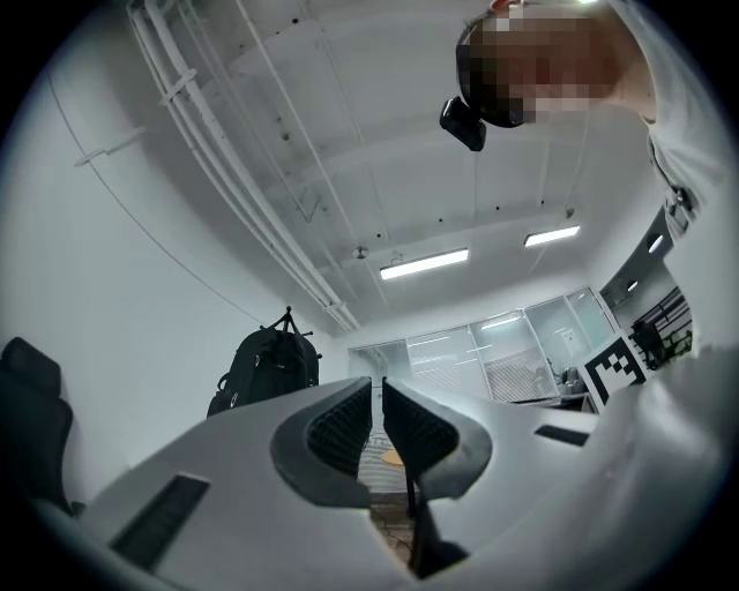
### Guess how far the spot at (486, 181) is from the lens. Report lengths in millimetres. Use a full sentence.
The estimated depth of the spot at (486, 181) from the camera is 2007 mm.

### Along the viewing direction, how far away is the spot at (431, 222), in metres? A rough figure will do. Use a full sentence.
The spot at (431, 222) sits 2.55 m from the camera.

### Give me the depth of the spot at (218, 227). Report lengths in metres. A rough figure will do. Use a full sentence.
The depth of the spot at (218, 227) is 1.33 m.

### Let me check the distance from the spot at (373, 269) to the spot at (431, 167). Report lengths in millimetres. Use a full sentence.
The estimated distance from the spot at (431, 167) to the spot at (373, 269) is 1789 mm.

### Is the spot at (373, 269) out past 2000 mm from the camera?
Yes

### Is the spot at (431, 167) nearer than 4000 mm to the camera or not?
Yes

